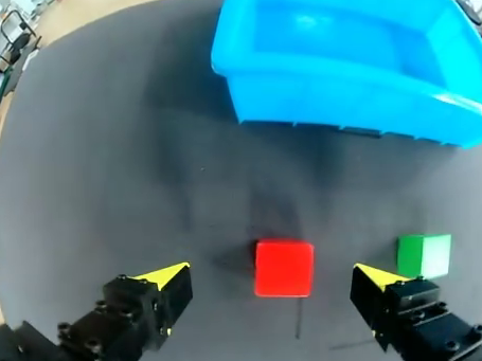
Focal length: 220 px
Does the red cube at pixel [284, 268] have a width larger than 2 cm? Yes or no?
Yes
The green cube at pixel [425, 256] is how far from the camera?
Approx. 11.2 cm
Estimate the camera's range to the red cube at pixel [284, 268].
Approx. 10.7 cm
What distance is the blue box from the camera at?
Approx. 11.3 cm
